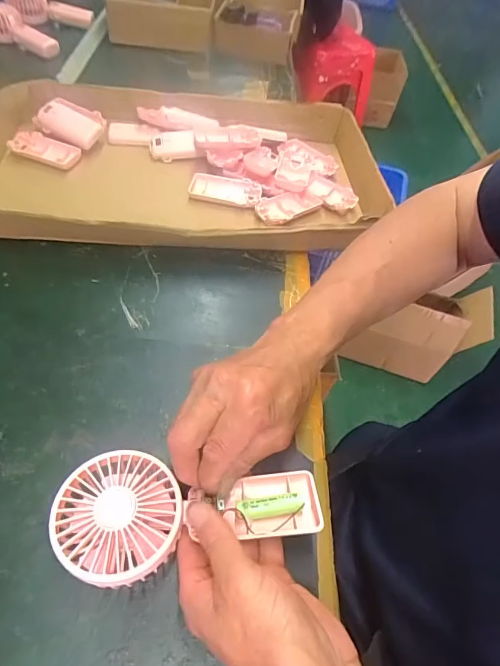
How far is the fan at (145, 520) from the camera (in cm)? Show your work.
Edge pixels: (49, 544), (310, 472)
Real size ≈ 19.1 cm
Size in pixels = sqrt((310 - 49)^2 + (544 - 472)^2) = 271 px
Focal length ≈ 410 px
Distance = focal length * real size / size in pixels = 410 * 19.1 / 271 = 28.9 cm
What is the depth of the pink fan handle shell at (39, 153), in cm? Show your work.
Edge pixels: (13, 138), (78, 162)
Real size ≈ 9.8 cm
Size in pixels = sqrt((78 - 13)^2 + (162 - 138)^2) = 69 px
Distance = focal length * real size / size in pixels = 410 * 9.8 / 69 = 58.2 cm
